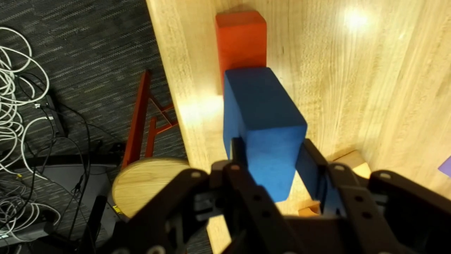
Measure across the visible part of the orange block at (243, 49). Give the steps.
Real span: about 3.7 cm
Endpoints: (218, 52), (266, 47)
Apparent span = sqrt((266 - 218)^2 + (52 - 47)^2) = 48 px
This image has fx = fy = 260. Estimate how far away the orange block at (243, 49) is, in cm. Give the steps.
Depth = focal length * real span / apparent span = 260 * 3.7 / 48 = 20.0 cm
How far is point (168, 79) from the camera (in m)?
0.259
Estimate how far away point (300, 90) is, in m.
0.270
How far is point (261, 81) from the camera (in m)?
0.185
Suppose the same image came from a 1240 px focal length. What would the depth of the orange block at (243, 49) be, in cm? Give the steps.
Depth = focal length * real span / apparent span = 1240 * 3.7 / 48 = 95.6 cm
